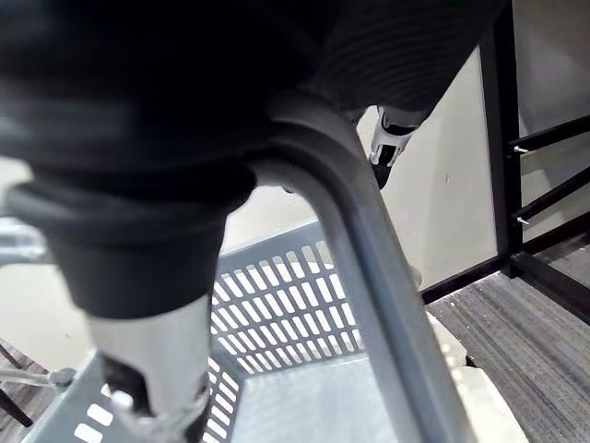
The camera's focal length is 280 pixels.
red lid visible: N
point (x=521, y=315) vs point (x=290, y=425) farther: point (x=521, y=315)
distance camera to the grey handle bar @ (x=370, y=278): 2.3 in
